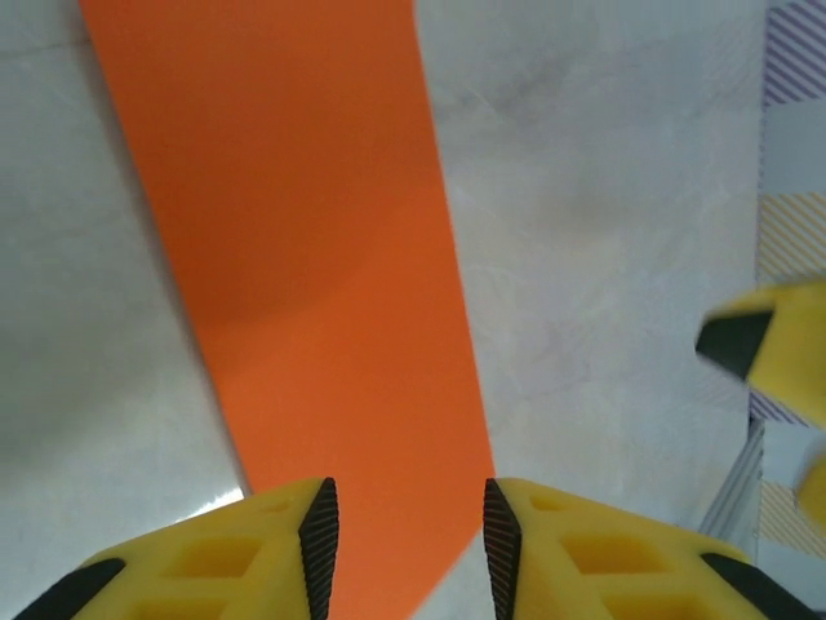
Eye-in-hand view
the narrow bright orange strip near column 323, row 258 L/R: Left.
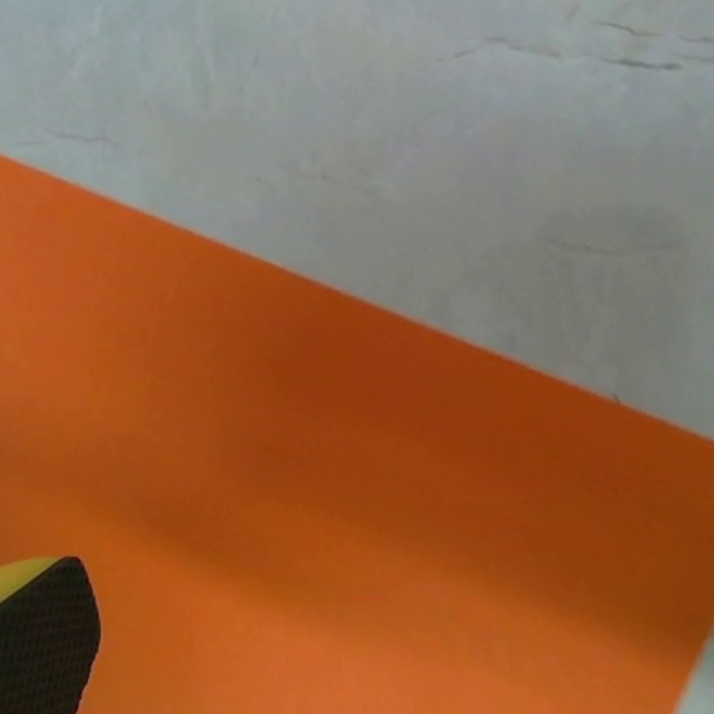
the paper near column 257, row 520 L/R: Left.
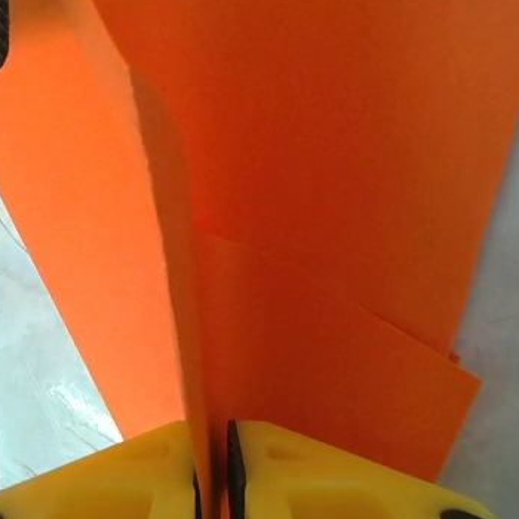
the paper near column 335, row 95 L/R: Right.
